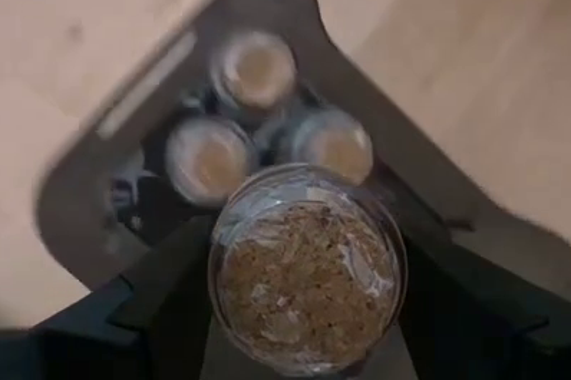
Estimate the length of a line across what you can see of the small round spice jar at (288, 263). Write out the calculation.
Actual span ≈ 3.7 cm
Opposite edges: (216, 224), (394, 321)
Span in pixels = √((394 − 216)² + (321 − 224)²) = 203 px
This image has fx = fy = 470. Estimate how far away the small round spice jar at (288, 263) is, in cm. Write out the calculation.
Distance = focal length × actual span / span in pixels = 470 × 3.7 / 203 = 8.6 cm
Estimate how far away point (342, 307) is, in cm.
8.2
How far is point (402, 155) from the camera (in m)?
0.268
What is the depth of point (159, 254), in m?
0.085
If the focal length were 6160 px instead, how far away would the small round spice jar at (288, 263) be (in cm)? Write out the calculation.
Distance = focal length × actual span / span in pixels = 6160 × 3.7 / 203 = 112.3 cm
